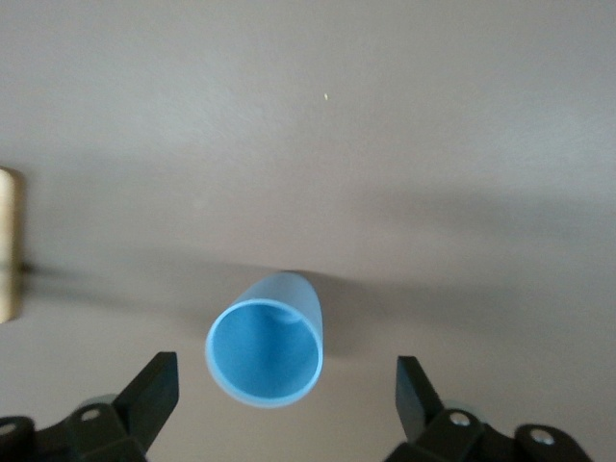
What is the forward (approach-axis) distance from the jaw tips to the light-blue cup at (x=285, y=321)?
19.1 centimeters from the fingertips.
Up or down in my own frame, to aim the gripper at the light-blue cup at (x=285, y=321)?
It's down.
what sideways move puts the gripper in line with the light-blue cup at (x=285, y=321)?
Looks like 1.5 centimeters to the left.
